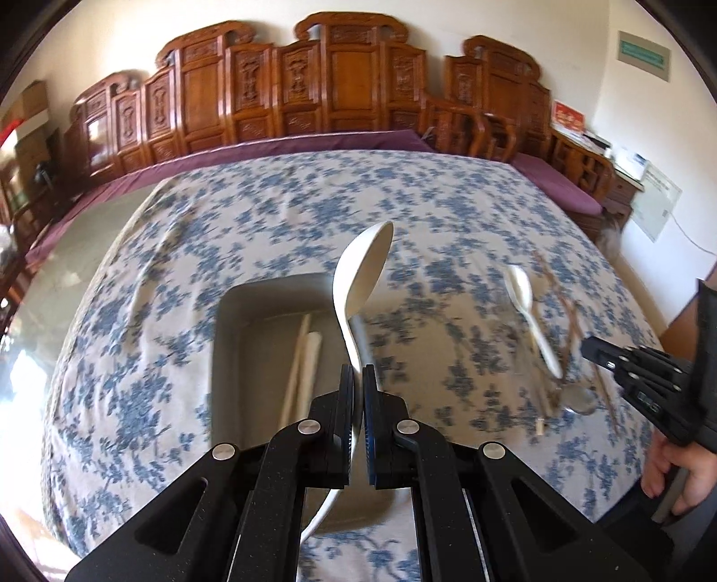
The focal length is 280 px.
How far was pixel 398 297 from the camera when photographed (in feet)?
1.006

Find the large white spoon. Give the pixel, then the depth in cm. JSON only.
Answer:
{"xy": [361, 273], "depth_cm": 15.2}

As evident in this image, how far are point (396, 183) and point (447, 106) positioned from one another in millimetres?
666

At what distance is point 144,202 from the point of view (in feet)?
1.508

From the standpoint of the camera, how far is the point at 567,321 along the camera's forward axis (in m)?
0.295

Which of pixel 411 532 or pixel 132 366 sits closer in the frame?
pixel 411 532

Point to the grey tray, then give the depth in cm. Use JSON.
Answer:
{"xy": [233, 340], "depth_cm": 23.7}

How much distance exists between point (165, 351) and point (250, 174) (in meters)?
0.425

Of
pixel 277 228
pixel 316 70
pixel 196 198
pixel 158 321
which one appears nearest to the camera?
pixel 158 321

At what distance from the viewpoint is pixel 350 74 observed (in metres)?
0.916

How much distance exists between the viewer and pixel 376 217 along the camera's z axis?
0.411 metres

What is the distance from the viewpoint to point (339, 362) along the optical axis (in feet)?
0.822

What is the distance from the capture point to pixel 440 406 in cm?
22.8

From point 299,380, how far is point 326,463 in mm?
179

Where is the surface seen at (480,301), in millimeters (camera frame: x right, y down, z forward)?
(146, -3, 308)

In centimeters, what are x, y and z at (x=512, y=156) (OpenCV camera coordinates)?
(51.5, -49.7, 71.9)

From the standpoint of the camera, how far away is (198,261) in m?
0.335

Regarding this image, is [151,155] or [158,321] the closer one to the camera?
[158,321]

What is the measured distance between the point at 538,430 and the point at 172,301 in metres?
0.435
